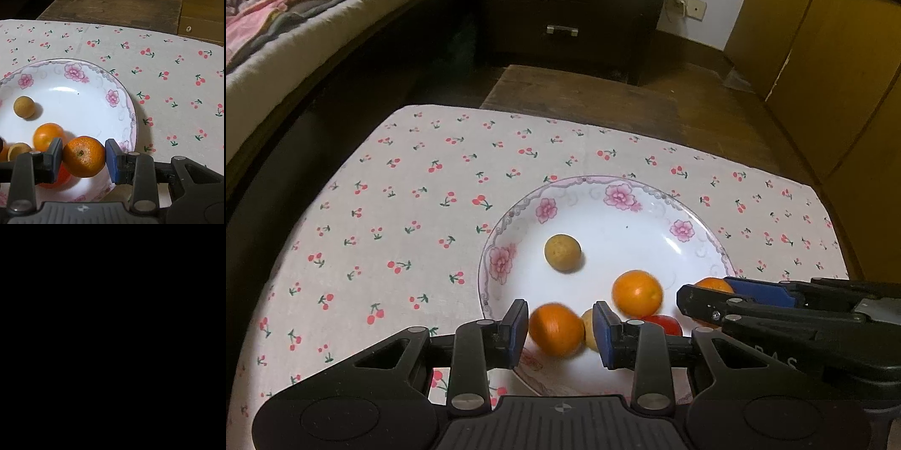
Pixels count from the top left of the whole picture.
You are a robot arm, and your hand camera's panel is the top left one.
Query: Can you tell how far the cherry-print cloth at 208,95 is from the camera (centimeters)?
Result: 21.6 centimeters
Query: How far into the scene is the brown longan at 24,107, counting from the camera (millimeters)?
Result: 230 millimeters
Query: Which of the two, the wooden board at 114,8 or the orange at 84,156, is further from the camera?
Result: The wooden board
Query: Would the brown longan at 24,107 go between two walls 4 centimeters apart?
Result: Yes
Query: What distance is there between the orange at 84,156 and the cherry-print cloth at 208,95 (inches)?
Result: 6.9 inches
